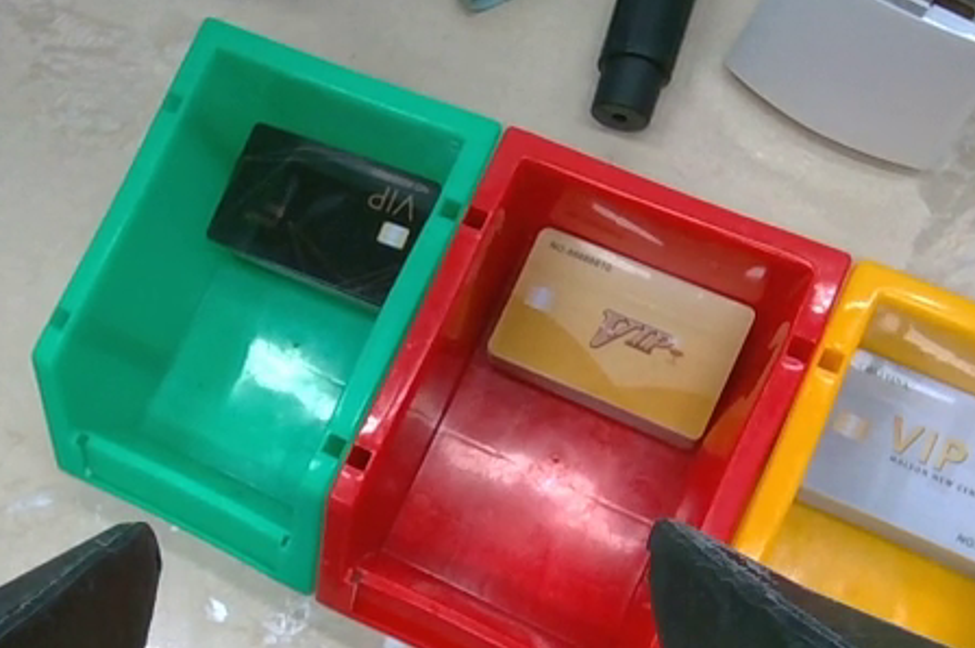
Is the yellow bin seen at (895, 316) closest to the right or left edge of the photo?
Right
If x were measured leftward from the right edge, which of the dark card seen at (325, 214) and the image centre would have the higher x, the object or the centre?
The object
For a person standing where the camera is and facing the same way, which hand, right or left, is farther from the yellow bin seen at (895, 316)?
Left
